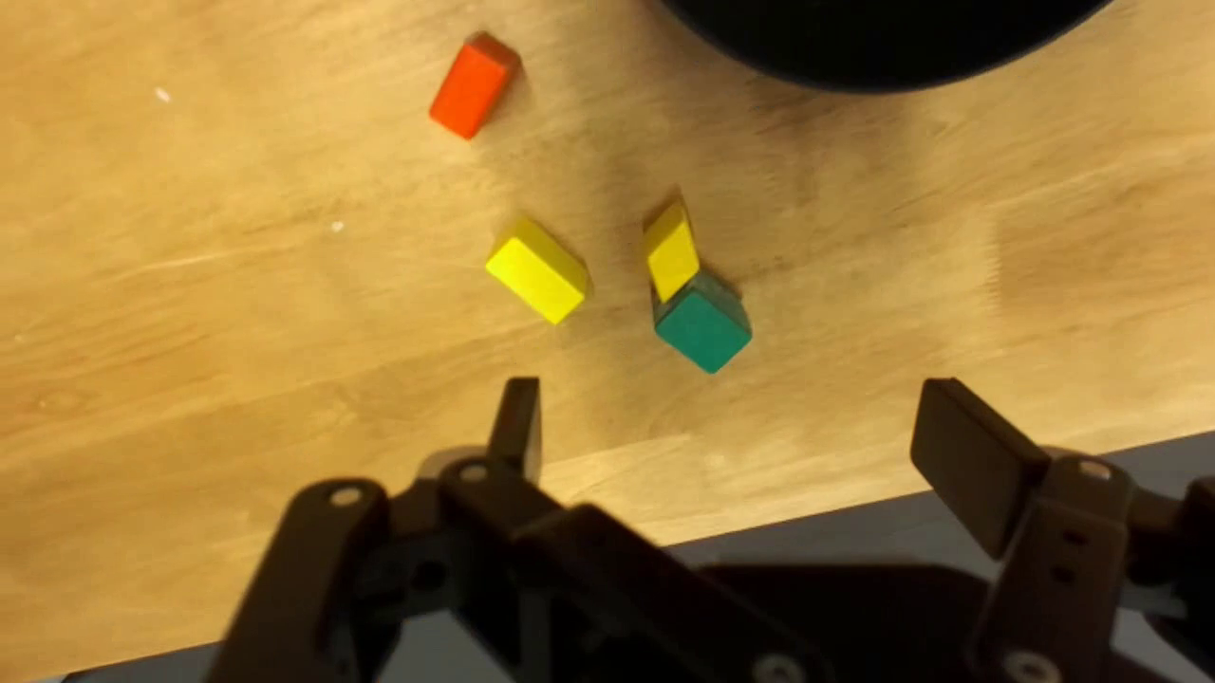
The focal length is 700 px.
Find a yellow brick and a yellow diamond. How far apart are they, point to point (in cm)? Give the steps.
Yellow brick: at (538, 270), depth ≈ 26.3 cm
Yellow diamond: at (670, 250), depth ≈ 26.0 cm
Difference in the image plane ≈ 5.0 cm
Depth difference = 26.3 - 26.0 = 0.3 cm
Straight-line distance = √(difference in the image plane² + depth difference²) = √(5.0² + 0.3²) = 5.0 cm
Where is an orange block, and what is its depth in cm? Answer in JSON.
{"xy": [475, 87], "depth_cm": 22.7}
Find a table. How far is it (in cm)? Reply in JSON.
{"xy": [238, 379], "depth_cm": 32.5}
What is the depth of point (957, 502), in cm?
14.3
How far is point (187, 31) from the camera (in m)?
0.25
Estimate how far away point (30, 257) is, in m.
0.30
